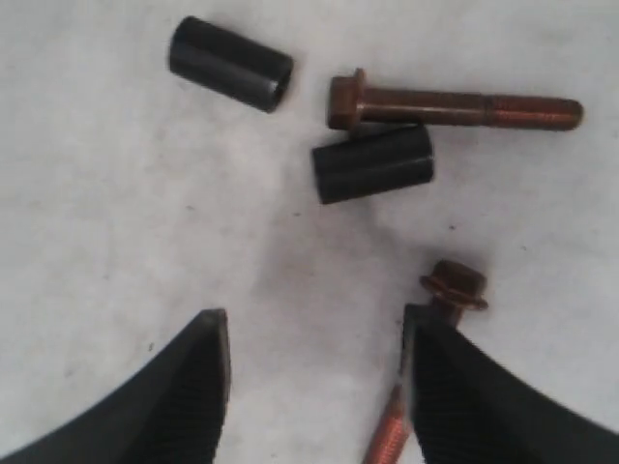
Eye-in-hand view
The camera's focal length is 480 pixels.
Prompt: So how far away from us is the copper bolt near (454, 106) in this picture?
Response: 13.8 cm

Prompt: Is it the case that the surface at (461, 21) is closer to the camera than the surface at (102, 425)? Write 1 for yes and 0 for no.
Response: 0

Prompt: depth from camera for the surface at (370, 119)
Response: 13.8 cm

